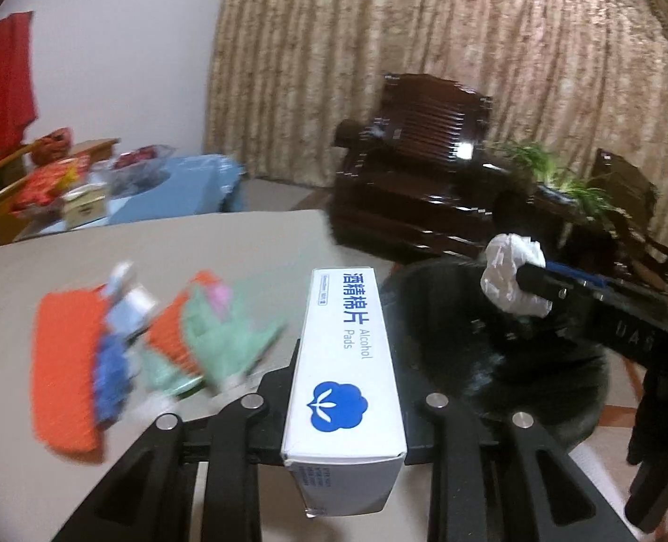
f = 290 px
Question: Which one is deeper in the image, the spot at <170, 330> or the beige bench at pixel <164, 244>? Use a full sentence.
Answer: Between the beige bench at pixel <164, 244> and the spot at <170, 330>, the object deeper in the scene is the beige bench at pixel <164, 244>.

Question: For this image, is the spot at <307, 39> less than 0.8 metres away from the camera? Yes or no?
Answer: no

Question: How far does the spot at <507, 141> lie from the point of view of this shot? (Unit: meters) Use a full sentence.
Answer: The estimated depth of the spot at <507, 141> from the camera is 1.52 metres.

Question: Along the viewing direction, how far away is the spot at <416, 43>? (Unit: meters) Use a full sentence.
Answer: The camera depth at the spot at <416, 43> is 1.41 metres.

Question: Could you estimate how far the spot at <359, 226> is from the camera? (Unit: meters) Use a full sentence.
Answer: The camera is separated from the spot at <359, 226> by 1.39 metres.

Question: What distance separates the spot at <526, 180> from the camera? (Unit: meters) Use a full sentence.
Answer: The photo places the spot at <526, 180> at a depth of 1.36 metres.

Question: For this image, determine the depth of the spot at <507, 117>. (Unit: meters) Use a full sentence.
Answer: From the lens, the spot at <507, 117> is about 1.44 metres away.

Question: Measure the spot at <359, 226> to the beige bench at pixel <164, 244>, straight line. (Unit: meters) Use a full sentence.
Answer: The spot at <359, 226> and the beige bench at pixel <164, 244> are 1.05 metres apart.

